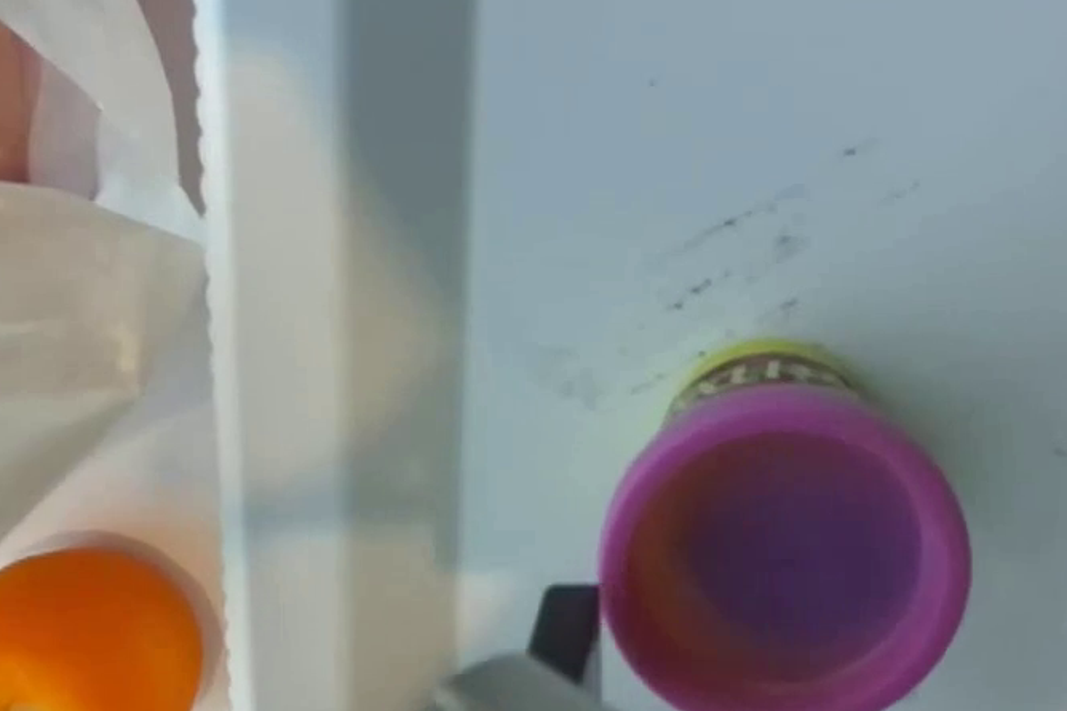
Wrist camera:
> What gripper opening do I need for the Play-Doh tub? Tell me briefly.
Measured across, the Play-Doh tub comes to 5.1 centimetres.
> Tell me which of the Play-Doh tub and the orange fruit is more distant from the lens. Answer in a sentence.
Ranking the Play-Doh tub and the orange fruit by depth, the farther comes out as the orange fruit.
